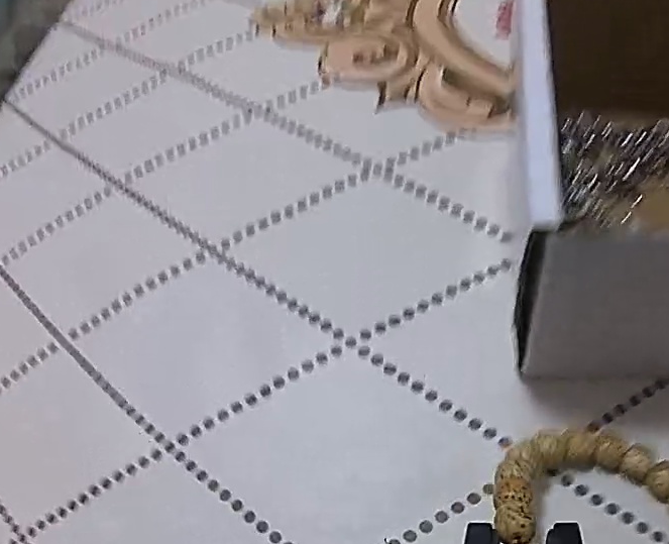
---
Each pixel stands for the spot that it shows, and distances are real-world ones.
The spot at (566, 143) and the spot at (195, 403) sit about 15.0 cm from each other.
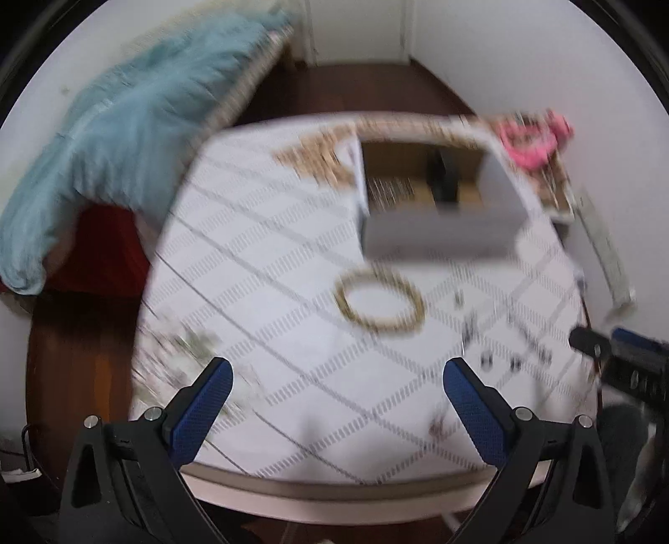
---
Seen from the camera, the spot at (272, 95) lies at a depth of 137.0 cm.
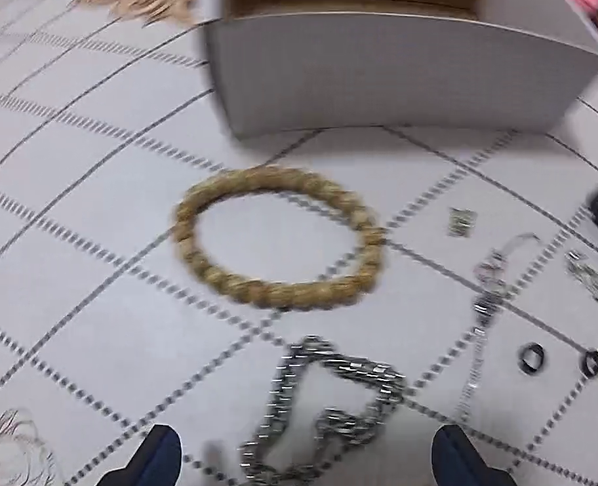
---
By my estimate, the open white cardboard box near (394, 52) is 14.5 cm from the camera.
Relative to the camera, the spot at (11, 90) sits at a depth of 20.8 cm.
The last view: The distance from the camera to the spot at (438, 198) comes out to 17.7 cm.
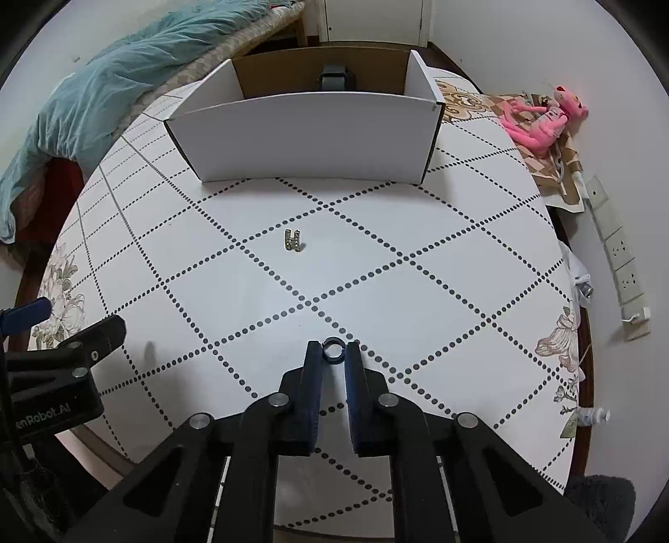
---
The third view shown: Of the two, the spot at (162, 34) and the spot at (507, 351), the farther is the spot at (162, 34).
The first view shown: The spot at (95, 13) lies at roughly 33.7 cm from the camera.
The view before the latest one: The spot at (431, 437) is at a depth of 13.8 cm.
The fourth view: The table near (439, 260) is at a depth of 14.8 cm.
